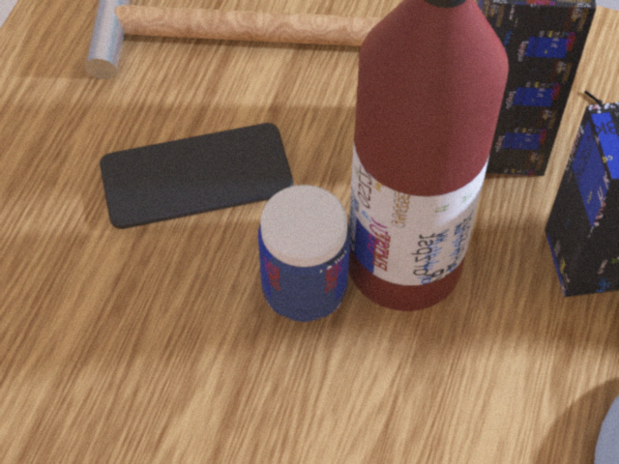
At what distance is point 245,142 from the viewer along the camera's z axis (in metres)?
0.922

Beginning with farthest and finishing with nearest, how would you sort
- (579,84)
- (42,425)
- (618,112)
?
(579,84)
(42,425)
(618,112)

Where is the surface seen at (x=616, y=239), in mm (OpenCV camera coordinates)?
(211, 5, 792)

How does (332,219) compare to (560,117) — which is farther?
(560,117)

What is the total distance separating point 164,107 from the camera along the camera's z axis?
951 mm

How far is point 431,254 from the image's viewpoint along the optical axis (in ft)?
2.572

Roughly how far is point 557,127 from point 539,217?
7.6cm

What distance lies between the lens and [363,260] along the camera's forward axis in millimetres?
821

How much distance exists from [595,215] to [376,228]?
14.5cm

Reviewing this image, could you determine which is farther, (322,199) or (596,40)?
(596,40)

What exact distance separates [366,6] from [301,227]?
1.011 ft

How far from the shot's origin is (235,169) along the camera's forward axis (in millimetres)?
908

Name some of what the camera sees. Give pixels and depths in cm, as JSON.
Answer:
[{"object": "hammer", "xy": [212, 26], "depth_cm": 96.9}, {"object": "jar", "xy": [304, 252], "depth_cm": 76.7}]

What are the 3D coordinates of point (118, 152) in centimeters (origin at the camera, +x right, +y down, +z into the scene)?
(-15.2, -6.4, 91.7)

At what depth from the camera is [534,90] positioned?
2.705 feet

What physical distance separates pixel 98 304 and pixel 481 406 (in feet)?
0.952

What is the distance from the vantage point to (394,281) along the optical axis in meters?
0.817

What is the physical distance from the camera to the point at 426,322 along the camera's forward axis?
84.8cm
